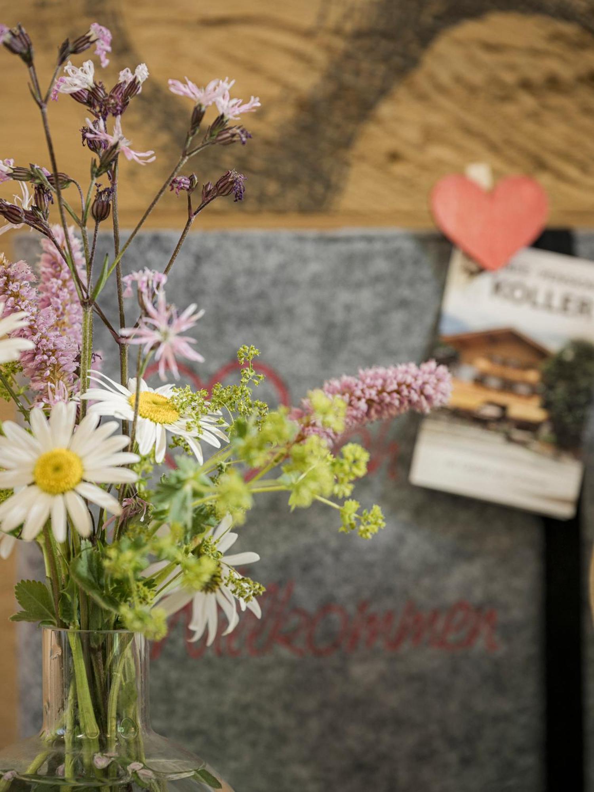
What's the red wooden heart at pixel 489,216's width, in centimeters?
approximately 5.3 centimeters
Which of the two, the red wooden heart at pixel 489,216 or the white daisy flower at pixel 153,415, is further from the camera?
the red wooden heart
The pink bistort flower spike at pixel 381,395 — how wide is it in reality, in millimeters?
approximately 19 millimeters
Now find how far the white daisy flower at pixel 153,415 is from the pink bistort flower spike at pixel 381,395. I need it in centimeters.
approximately 8.2 centimeters
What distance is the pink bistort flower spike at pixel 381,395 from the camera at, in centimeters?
approximately 41.4 centimeters
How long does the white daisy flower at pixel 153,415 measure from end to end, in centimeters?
approximately 5.0 centimeters
